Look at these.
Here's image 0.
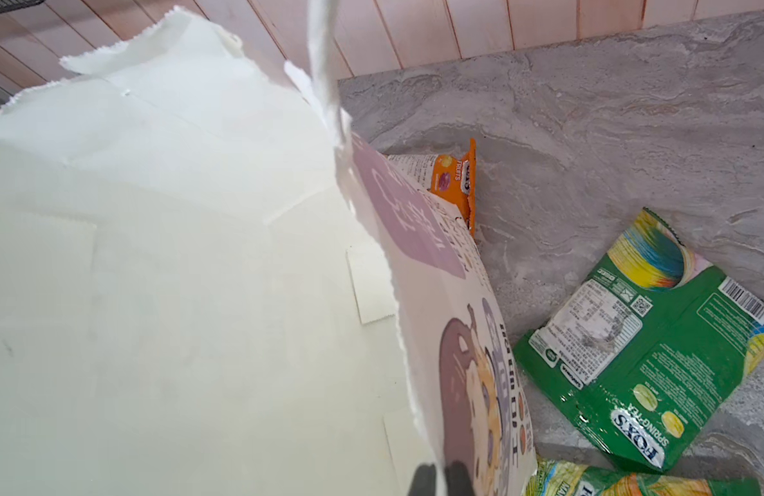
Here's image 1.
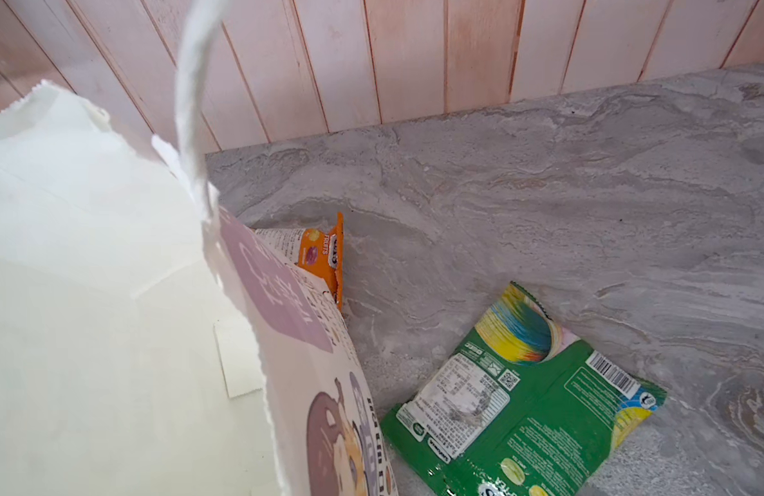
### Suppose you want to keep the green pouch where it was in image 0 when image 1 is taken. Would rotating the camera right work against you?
yes

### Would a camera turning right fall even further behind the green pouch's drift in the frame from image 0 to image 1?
yes

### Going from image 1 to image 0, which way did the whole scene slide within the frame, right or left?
right

